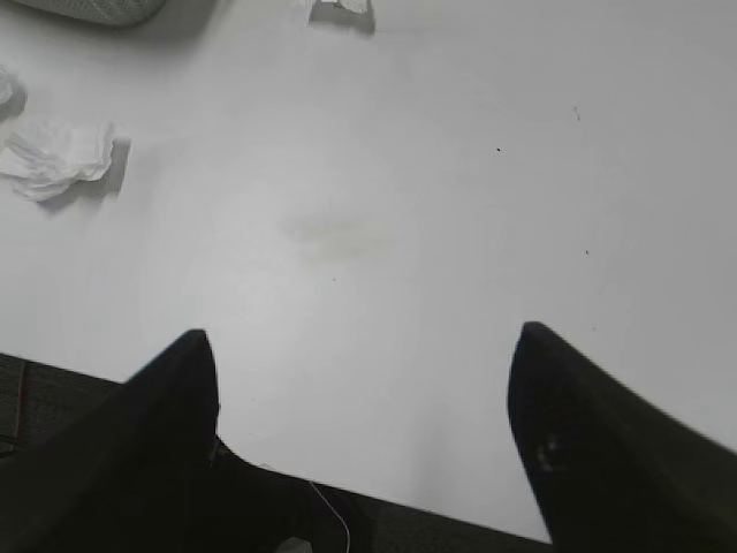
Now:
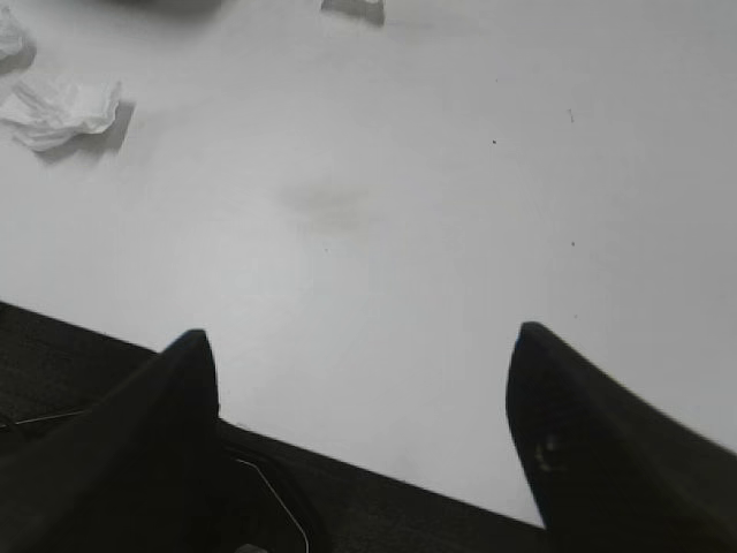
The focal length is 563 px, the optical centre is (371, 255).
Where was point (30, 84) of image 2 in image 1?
[23, 135]
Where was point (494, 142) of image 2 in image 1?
[498, 150]
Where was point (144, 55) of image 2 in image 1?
[134, 90]
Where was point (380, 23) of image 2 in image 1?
[371, 30]
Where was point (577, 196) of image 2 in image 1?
[588, 200]
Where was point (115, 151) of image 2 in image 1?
[115, 194]
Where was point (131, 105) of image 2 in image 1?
[126, 143]
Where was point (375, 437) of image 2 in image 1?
[397, 467]
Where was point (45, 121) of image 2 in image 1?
[42, 173]
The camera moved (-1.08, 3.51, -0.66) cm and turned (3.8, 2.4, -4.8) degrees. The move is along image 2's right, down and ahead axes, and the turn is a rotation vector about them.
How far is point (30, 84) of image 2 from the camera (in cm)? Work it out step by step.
Same point in image 1: (23, 135)
Lens distortion: small
Without the rotation = (23, 135) rotated by (-3.8, -2.4, 4.8) degrees = (5, 141)
Disparity in y = 141 − 84 = 57 px
Pixels from centre = 141 − 255 = -114 px
Depth = (focal length × move down − pixels from centre × move ahead) / disparity = (563 × 3.51 − (-114) × (-0.66)) / 57 = (1976.13 − 75.24) / 57 = 1900.89 / 57 = 33.3 cm
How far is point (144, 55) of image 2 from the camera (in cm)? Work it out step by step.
Same point in image 1: (134, 90)
Lens distortion: small
Without the rotation = (134, 90) rotated by (-3.8, -2.4, 4.8) degrees = (124, 107)
Disparity in y = 107 − 55 = 52 px
Pixels from centre = 107 − 255 = -148 px
Depth = (focal length × move down − pixels from centre × move ahead) / disparity = (563 × 3.51 − (-148) × (-0.66)) / 52 = (1976.13 − 97.68) / 52 = 1878.45 / 52 = 36.1 cm
